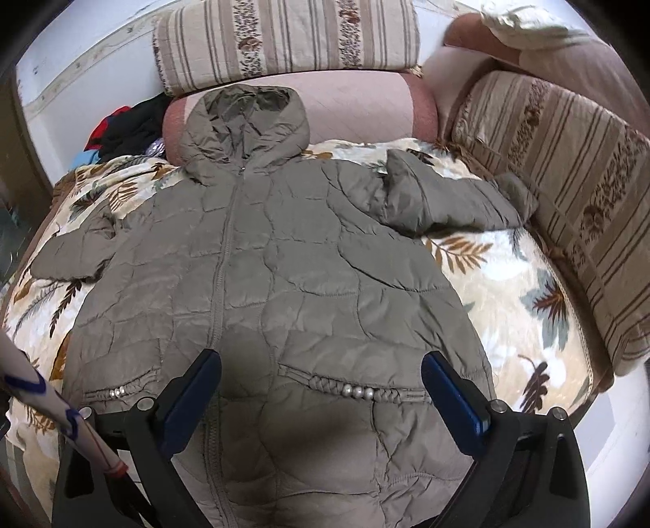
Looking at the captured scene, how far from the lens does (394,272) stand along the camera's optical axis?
0.274m

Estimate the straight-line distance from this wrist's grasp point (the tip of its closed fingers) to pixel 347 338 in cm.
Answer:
9.9

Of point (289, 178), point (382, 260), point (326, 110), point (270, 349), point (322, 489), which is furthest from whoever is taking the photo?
point (326, 110)

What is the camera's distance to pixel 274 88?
443 mm

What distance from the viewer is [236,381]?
7.91 inches

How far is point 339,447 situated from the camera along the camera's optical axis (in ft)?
0.544

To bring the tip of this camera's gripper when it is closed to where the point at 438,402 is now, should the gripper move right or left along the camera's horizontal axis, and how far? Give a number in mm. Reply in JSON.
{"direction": "right", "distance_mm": 48}

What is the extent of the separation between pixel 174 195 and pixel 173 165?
11.16 inches

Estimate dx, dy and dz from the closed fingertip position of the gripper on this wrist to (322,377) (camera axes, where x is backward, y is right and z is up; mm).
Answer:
(-71, 0, -46)

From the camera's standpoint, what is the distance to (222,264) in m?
0.297

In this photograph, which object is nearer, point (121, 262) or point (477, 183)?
point (121, 262)

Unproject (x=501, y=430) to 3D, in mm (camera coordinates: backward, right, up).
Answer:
(-50, 54, -45)

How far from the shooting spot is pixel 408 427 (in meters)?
0.174

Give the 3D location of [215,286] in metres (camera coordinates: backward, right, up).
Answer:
(-0.273, -0.123, -0.007)

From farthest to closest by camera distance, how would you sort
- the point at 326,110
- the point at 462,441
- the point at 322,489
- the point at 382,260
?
the point at 326,110 > the point at 382,260 > the point at 322,489 > the point at 462,441

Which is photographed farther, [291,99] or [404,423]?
[291,99]

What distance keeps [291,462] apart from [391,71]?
0.885 m

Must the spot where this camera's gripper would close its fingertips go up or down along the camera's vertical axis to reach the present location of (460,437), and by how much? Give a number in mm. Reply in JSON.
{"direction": "down", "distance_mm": 19}

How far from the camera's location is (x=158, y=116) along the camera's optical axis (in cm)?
53.4

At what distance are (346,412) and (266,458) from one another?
77 mm

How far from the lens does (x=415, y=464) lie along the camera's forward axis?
0.512ft

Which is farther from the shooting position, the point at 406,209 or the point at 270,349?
the point at 406,209

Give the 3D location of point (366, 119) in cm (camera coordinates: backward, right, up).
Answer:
(-55.8, 12.1, 42.8)

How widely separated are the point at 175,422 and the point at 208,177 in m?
0.452

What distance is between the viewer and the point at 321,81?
19.94 inches

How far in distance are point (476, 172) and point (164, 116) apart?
2.905ft

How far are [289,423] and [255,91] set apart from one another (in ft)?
2.099
